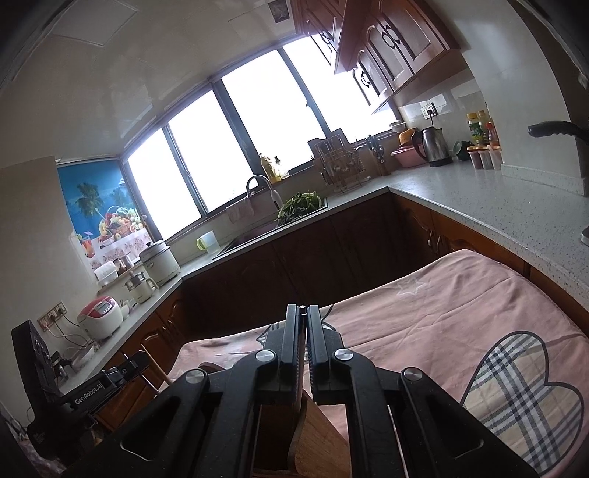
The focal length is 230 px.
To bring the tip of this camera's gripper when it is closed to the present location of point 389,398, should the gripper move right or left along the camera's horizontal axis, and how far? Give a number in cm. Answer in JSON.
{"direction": "right", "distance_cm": 3.0}

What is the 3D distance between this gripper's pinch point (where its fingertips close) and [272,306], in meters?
1.348

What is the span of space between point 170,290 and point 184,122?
1609 mm

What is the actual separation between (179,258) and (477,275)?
2.274 meters

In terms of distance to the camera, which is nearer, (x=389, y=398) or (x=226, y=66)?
(x=389, y=398)

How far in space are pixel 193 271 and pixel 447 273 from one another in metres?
1.428

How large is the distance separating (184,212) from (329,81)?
184.8cm

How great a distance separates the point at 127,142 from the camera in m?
1.710

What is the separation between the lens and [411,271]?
123.9 cm

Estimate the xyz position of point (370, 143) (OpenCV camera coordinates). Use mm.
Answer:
(481, -738, 1369)

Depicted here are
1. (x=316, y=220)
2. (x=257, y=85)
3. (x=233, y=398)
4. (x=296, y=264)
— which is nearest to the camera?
(x=233, y=398)

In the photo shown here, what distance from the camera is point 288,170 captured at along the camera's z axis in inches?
69.54

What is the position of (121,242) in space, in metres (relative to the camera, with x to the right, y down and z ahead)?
(-1.663, -0.087, 1.642)

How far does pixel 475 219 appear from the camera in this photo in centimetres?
39.6

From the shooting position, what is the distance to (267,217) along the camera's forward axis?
69.05 inches

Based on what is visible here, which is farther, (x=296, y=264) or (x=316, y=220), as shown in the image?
(x=296, y=264)

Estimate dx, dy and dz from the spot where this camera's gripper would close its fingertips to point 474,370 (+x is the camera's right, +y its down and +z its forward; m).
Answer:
(0.217, 0.110, 0.060)

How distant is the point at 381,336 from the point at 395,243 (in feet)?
3.202

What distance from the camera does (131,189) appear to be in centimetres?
192.0

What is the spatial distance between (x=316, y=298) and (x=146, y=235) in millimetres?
1891

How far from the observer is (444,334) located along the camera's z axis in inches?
10.65

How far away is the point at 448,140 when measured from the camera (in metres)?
1.031

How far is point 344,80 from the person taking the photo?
58.74 inches

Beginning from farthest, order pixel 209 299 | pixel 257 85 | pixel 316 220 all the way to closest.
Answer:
pixel 257 85, pixel 209 299, pixel 316 220

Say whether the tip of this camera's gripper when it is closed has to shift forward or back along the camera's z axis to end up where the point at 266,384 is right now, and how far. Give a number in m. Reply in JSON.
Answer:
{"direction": "back", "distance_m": 0.060}

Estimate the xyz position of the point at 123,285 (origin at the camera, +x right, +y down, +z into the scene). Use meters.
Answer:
(-1.303, 0.245, 1.300)
